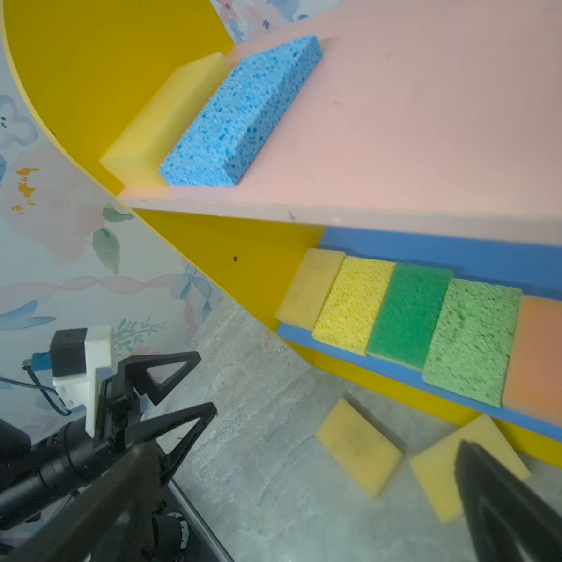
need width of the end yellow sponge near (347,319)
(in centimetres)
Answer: My estimate is 7.1 centimetres.
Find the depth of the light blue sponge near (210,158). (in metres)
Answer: It's about 0.194 metres away.
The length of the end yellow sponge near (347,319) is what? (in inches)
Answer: 4.7 inches, roughly.
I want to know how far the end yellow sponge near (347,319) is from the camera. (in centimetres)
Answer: That's 40.1 centimetres.
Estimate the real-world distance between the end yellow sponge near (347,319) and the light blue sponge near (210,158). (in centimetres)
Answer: ~26.2 centimetres
